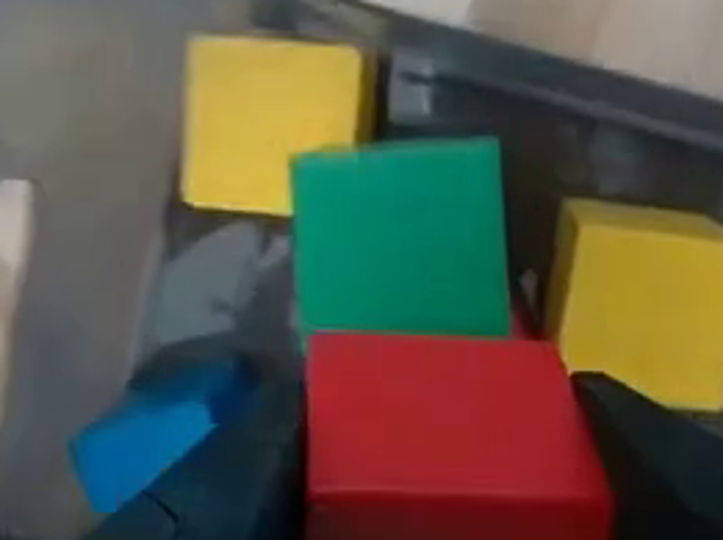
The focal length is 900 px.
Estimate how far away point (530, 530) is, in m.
0.086
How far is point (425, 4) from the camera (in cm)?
18.1
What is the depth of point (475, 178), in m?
0.127
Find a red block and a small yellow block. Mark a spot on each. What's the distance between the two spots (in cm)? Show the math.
Red block: pixel (458, 491), depth ≈ 8.5 cm
Small yellow block: pixel (278, 95), depth ≈ 15.4 cm
Offset in the image plane ≈ 5.5 cm
Depth offset = 15.4 − 8.5 = 6.9 cm
Straight-line distance = √(offset in the image plane² + depth offset²) = √(5.5² + 6.9²) = 8.8 cm
